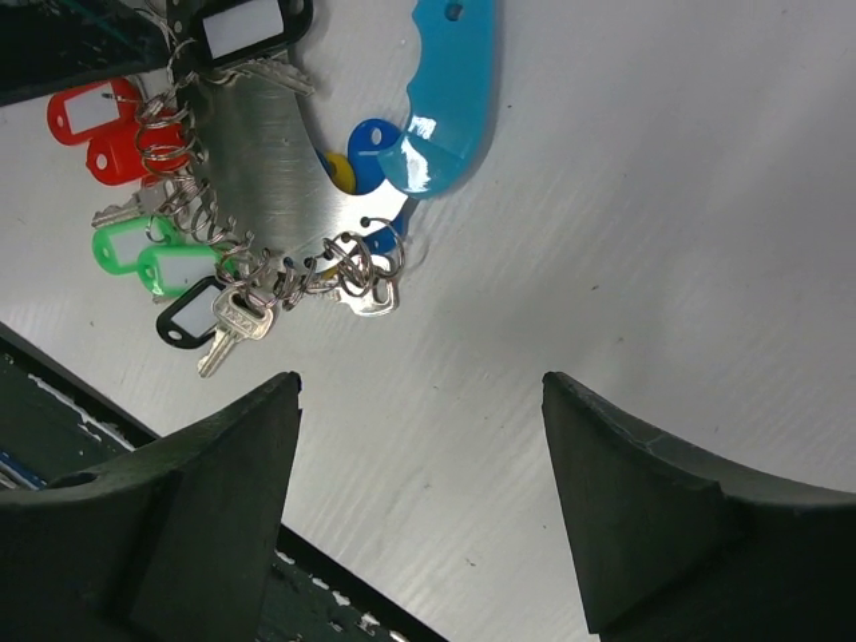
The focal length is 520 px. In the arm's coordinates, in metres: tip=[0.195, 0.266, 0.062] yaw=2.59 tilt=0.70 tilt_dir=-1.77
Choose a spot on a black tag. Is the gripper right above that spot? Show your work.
Black tag: pixel (187, 310)
Where the gripper would land: (460, 335)
Gap right in the picture ≈ -0.120 m
Gap up in the picture ≈ 0.004 m
Picture right, in the arm's axes = (cos(yaw), sin(yaw)) = (cos(2.59), sin(2.59)) = (-0.852, 0.524)
Picture up, in the arm's axes = (-sin(yaw), cos(yaw)) = (-0.524, -0.852)
Move = gap right · picture right + gap up · picture up = -0.120 · (-0.852, 0.524) + 0.004 · (-0.524, -0.852) = (0.100, -0.066) m
Target = tip + move = (0.195, 0.266) + (0.100, -0.066) = (0.295, 0.200) m
Length of the move = √(0.100² + (-0.066)²) = 0.120 m
Lined up (within 0.02 m)? 0.120 ≥ 0.02, so no
